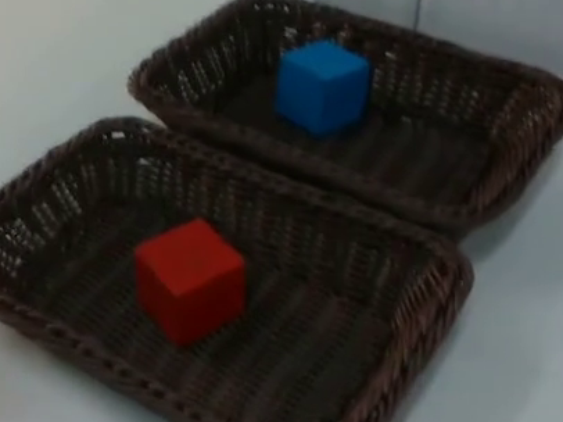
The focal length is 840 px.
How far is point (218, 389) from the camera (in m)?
0.49
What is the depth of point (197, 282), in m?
0.48
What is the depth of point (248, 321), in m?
0.52
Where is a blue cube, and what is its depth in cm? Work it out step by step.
Pixel: (323, 83)
Edges: (317, 136), (329, 41)
Apparent size = sqrt((329 - 317)**2 + (136 - 41)**2) = 96 px
Actual size ~ 7.6 cm
Depth = focal length * actual size / apparent size = 840 * 7.6 / 96 = 66.5 cm
